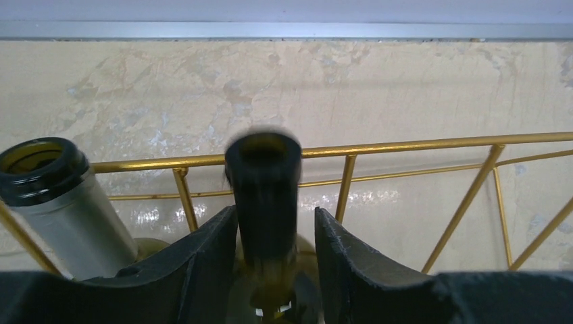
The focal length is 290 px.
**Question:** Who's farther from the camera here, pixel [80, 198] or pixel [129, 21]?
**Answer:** pixel [129, 21]

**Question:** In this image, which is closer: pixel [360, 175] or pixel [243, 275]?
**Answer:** pixel [243, 275]

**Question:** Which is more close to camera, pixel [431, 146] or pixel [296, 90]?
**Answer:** pixel [431, 146]

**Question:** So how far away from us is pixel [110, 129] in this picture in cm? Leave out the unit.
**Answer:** 33.2

